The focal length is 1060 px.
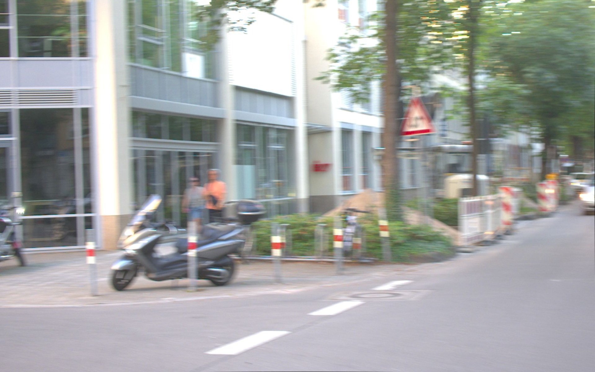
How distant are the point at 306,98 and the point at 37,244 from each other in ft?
46.5

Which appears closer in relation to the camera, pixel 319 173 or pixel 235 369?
pixel 235 369

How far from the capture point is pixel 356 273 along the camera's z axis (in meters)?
17.3

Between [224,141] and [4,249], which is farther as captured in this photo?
[224,141]

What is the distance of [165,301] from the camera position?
562 inches

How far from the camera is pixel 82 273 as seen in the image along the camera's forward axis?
17.7m

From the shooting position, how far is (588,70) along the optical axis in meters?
42.8

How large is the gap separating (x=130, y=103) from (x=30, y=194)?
2.81 m

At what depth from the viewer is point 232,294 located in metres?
14.8

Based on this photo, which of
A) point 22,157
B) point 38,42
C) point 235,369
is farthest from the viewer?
point 38,42

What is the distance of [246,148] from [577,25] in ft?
65.4

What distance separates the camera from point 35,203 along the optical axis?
72.6ft

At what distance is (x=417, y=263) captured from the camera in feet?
61.8

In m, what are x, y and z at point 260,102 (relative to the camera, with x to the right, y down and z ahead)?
(-1.02, -2.31, 30.83)

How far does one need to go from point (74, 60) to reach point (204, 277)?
8448 mm

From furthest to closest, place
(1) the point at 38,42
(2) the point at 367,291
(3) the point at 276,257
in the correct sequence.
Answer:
(1) the point at 38,42
(3) the point at 276,257
(2) the point at 367,291

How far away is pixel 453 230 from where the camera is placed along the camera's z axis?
80.1 ft

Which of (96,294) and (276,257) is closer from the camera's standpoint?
(96,294)

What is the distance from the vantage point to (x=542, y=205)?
37859 mm

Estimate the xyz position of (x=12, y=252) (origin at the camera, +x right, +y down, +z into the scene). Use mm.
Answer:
(-4819, 1193, 18077)

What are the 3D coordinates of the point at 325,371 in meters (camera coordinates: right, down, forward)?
(0.23, 1.43, 8.06)

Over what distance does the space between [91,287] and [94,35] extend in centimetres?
1310

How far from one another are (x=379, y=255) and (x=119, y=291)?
18.9 ft
